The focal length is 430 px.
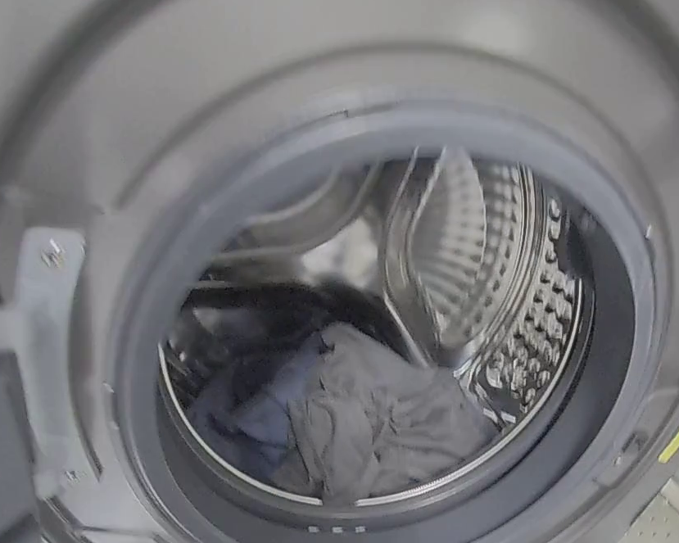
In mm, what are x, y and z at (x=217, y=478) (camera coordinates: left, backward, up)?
(92, -279, -141)

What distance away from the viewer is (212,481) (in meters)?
0.273

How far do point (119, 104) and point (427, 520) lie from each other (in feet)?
1.128

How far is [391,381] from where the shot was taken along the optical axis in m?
0.410

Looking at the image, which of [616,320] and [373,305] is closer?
[616,320]

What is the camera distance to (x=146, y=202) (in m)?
0.164

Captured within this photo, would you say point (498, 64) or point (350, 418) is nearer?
point (498, 64)

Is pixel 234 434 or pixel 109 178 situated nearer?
pixel 109 178

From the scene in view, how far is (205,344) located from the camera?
50.7cm

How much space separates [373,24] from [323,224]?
309 millimetres

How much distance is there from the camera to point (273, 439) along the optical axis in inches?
15.16

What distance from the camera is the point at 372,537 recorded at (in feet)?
0.970

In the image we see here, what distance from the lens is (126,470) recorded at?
198 mm

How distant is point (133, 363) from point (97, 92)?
10.8 cm

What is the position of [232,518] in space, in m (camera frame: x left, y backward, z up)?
(0.079, -0.255, -0.159)

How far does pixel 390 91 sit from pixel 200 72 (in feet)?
0.226

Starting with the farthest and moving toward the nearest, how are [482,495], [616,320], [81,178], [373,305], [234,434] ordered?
[373,305], [234,434], [482,495], [616,320], [81,178]

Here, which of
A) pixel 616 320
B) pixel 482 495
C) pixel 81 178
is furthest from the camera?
pixel 482 495

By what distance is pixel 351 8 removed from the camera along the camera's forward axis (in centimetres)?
15.1

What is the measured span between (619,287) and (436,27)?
0.178 metres

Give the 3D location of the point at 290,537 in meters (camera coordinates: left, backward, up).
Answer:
(0.044, -0.276, -0.192)

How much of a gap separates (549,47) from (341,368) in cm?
31.2

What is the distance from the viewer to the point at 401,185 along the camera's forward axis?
0.460m
